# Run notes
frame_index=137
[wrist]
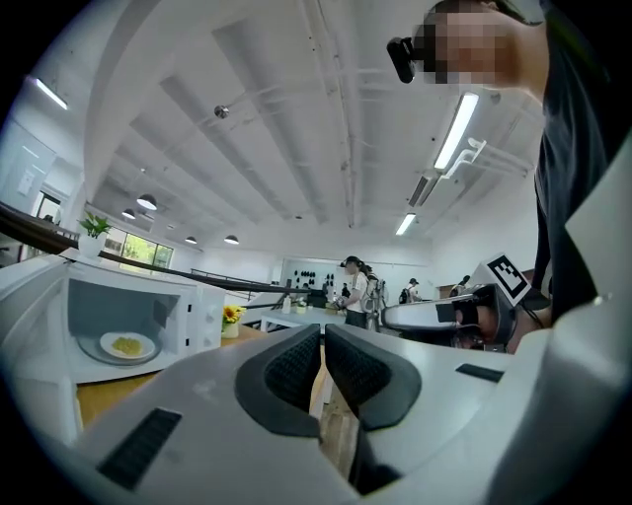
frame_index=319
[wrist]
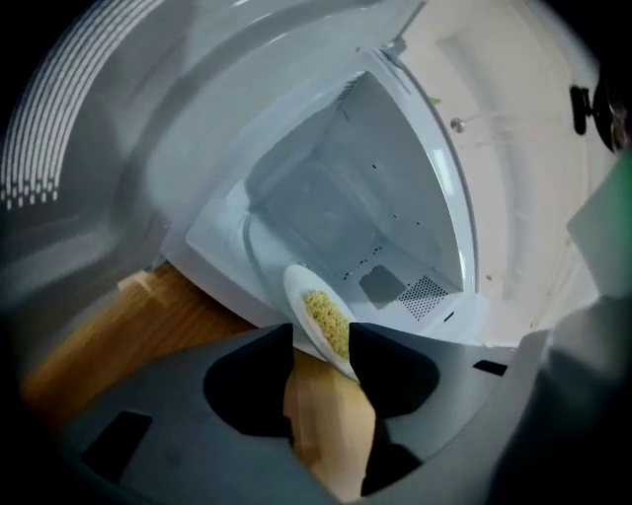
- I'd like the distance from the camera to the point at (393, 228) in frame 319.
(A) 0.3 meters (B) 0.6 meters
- A
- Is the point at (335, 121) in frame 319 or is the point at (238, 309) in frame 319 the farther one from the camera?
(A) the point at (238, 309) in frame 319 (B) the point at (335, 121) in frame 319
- B
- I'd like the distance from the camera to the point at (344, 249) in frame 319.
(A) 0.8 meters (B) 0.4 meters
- B
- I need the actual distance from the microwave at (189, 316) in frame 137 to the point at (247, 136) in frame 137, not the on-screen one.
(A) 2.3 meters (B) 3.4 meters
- B
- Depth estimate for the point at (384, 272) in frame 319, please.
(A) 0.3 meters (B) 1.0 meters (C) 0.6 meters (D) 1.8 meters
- A
